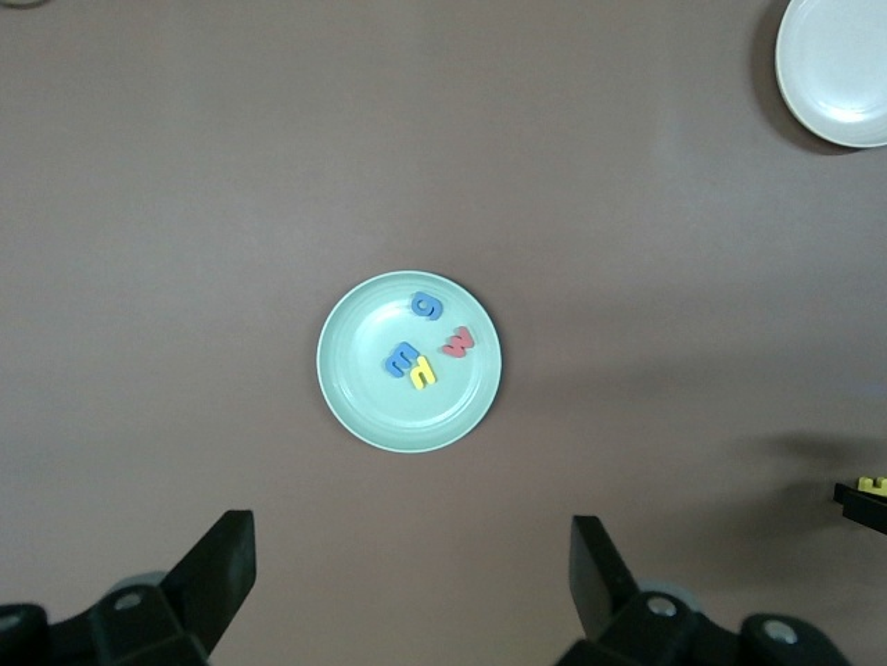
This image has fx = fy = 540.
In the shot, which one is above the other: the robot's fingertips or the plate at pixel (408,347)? the plate at pixel (408,347)
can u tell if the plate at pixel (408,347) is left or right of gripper left
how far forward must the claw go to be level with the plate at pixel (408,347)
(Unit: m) 0.436 m
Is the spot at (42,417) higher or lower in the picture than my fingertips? higher
